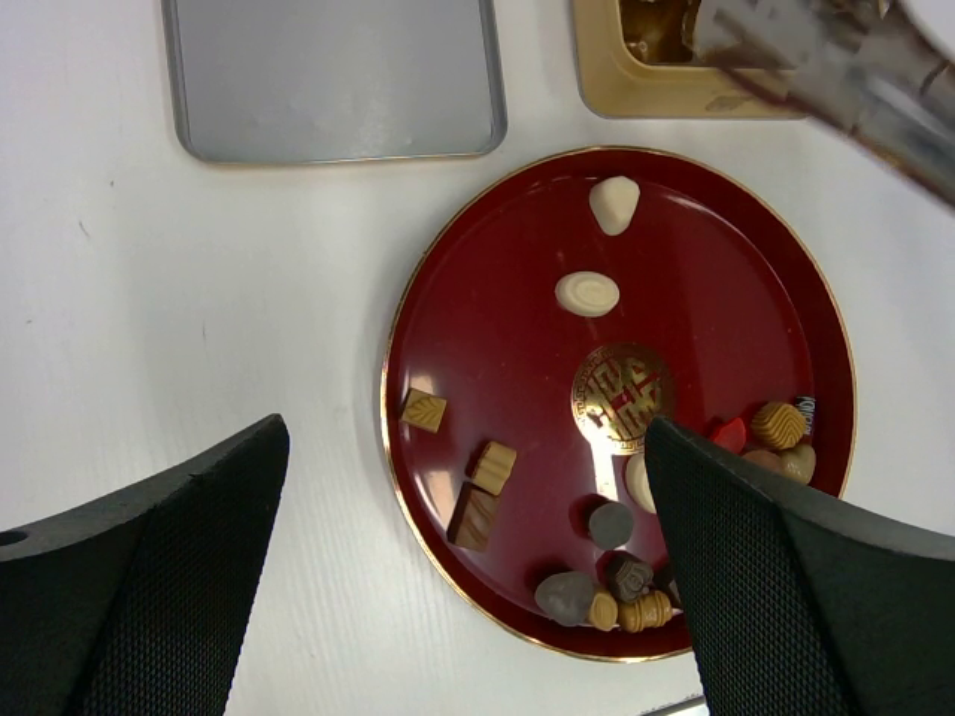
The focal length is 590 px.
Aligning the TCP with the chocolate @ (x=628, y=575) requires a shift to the right.
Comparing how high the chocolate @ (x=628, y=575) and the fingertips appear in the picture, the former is lower.
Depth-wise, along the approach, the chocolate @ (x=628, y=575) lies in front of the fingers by 4.0 centimetres.
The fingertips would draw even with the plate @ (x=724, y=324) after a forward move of 17.9 centimetres.
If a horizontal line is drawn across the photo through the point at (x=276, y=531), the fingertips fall above it.
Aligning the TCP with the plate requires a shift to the right.
